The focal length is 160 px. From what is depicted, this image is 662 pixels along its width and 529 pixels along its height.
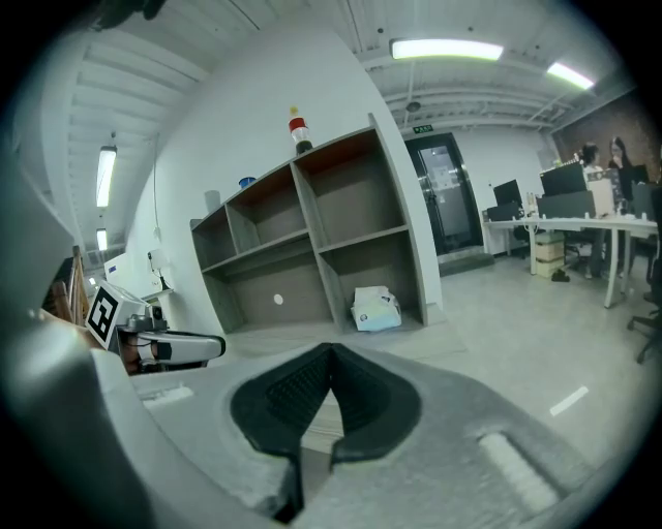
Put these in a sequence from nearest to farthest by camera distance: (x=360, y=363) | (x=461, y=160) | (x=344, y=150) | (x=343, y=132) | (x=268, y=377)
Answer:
(x=268, y=377)
(x=360, y=363)
(x=344, y=150)
(x=343, y=132)
(x=461, y=160)

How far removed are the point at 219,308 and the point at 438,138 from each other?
4229 mm

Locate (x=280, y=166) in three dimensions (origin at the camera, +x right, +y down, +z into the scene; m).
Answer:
(-0.155, -0.293, 0.410)

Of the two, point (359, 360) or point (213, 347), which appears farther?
point (213, 347)

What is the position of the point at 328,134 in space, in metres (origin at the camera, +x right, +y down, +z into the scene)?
(-0.015, -0.465, 0.463)

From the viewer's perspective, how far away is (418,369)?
0.210 feet

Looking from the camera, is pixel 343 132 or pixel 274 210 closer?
pixel 343 132

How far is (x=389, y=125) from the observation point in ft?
1.337

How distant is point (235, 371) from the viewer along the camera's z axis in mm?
59

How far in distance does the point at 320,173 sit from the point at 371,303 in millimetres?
471

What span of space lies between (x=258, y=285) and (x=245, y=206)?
0.361 meters

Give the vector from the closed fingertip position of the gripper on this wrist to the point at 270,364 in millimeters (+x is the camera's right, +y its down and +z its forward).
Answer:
(-26, 0, -35)

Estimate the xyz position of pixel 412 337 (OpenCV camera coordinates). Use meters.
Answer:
(0.209, 0.192, 0.362)

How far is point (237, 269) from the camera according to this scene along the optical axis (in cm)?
70.6

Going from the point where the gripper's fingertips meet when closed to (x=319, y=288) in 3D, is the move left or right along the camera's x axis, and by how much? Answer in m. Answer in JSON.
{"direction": "left", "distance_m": 0.046}

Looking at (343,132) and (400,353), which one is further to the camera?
(343,132)

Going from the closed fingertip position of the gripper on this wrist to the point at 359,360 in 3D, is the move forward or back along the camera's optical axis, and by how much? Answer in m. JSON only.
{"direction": "back", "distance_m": 0.024}

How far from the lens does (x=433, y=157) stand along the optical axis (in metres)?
2.445

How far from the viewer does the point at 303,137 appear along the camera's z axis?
41.1 cm

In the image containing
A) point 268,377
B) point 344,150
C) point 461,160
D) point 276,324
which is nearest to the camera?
point 268,377

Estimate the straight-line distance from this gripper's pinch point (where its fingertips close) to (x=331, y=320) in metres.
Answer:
0.505

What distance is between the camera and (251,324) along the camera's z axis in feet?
2.389

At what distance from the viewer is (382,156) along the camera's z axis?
0.394 m

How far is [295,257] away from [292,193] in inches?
9.73

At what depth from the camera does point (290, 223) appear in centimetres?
57.7

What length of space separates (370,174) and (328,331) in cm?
54.9

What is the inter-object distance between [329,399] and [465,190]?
3820mm
